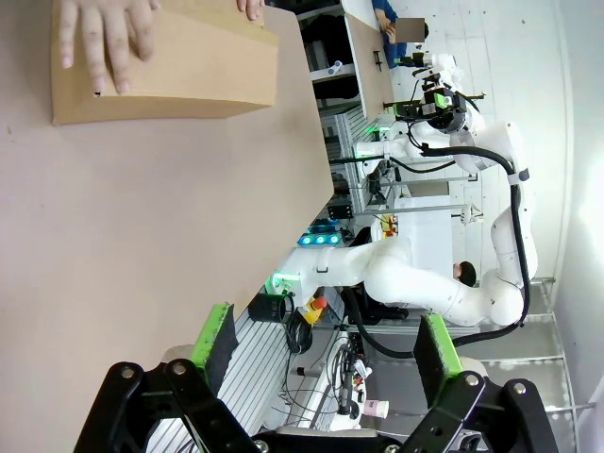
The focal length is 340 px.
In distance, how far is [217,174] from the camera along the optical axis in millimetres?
588

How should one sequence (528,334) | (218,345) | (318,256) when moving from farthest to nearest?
1. (528,334)
2. (318,256)
3. (218,345)

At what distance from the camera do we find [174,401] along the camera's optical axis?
0.295ft

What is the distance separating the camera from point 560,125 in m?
2.38

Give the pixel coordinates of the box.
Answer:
(180, 76)

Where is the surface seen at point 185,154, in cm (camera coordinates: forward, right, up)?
(51.8, -20.1, 14.5)

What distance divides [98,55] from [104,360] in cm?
33.4

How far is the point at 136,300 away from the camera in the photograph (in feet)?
1.34

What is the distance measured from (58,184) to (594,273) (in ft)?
11.17

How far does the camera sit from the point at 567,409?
2.28m

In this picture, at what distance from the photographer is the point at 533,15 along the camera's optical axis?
2.01 m

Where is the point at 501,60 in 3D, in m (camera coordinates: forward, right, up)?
(2.319, 1.668, 1.579)

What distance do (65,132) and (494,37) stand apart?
3.15 meters

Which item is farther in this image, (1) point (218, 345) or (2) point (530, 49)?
(2) point (530, 49)

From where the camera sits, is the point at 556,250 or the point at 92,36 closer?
the point at 92,36

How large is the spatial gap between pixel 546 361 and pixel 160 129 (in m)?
3.81

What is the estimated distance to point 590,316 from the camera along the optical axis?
227.7cm

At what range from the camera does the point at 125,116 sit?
1.221 feet
